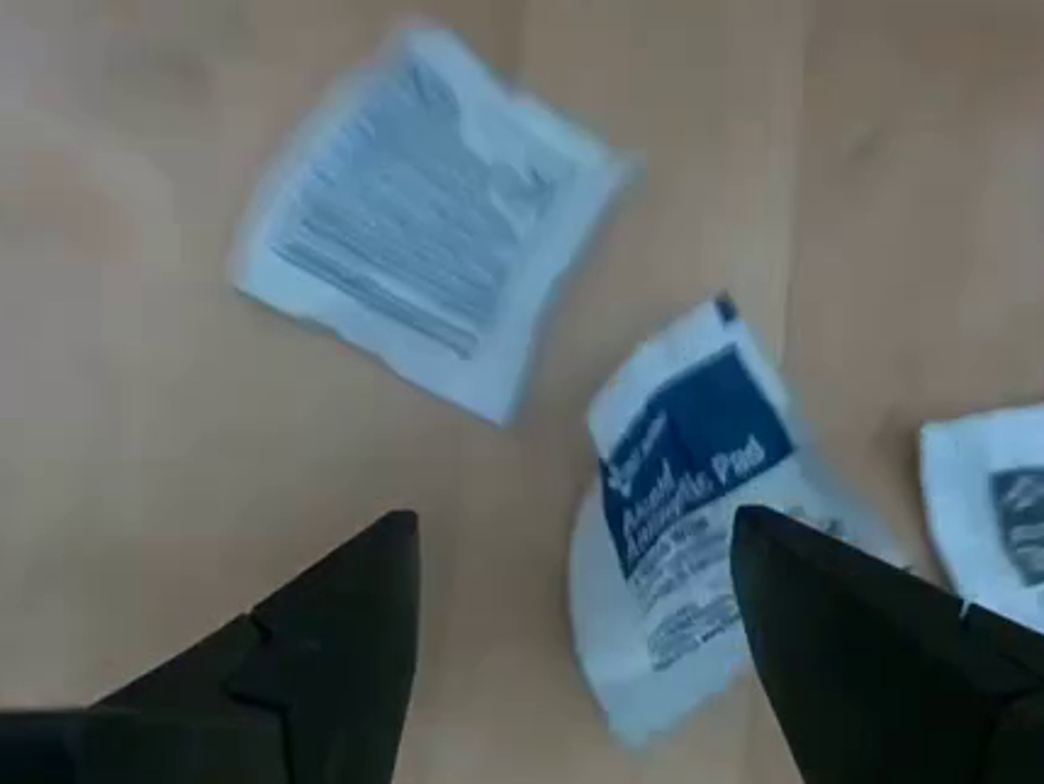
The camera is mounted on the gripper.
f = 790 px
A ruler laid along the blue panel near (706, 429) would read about 3 cm.
